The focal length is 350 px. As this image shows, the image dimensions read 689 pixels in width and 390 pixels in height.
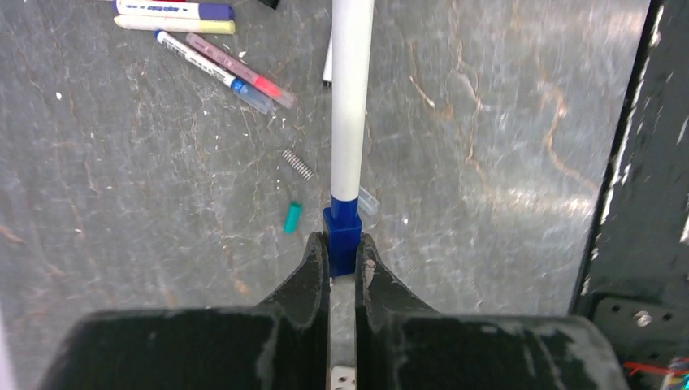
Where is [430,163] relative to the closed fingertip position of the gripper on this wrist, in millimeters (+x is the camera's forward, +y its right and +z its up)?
(171, 75, 48)

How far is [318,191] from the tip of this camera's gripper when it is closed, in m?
0.203

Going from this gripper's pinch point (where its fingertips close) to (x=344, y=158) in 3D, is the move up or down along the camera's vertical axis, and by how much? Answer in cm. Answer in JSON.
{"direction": "up", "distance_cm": 3.0}

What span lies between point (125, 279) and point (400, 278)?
0.334m

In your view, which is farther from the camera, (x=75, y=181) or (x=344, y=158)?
(x=75, y=181)

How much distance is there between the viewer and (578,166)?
0.970 ft

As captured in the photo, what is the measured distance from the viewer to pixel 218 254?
0.390 m

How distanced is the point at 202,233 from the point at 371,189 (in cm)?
19.6

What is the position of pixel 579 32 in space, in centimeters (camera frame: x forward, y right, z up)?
(27.3, 18.0, 12.9)

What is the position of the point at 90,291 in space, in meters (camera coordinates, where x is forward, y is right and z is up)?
(0.443, -0.330, -0.121)

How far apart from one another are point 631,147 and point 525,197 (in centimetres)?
8.9

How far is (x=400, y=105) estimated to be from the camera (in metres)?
0.313

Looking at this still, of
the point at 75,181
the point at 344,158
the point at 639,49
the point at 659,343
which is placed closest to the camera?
the point at 344,158

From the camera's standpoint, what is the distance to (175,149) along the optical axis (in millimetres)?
370

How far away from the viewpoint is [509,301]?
13.24 inches

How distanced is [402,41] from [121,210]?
0.358m

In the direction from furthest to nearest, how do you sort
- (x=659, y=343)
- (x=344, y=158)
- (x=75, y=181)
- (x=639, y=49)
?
1. (x=75, y=181)
2. (x=659, y=343)
3. (x=639, y=49)
4. (x=344, y=158)

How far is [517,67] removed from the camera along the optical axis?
0.942 feet

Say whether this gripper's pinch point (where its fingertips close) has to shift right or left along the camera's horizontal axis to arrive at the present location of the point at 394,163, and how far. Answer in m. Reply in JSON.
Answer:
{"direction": "right", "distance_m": 0.043}

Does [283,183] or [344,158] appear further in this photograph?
[283,183]

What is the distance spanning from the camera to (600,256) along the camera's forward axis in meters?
0.309

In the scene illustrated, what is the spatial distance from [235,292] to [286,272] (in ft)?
0.232

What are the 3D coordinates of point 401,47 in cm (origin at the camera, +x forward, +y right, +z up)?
(30.2, 4.5, 12.8)

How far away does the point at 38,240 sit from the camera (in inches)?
17.30

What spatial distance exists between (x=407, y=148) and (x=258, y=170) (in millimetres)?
150

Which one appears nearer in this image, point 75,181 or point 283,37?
point 283,37

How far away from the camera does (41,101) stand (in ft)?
1.276
